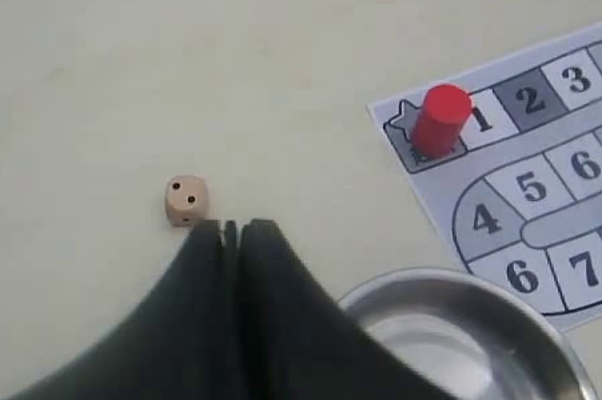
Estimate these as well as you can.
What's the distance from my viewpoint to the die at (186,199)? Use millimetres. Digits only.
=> 476
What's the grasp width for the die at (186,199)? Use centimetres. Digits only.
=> 3.2
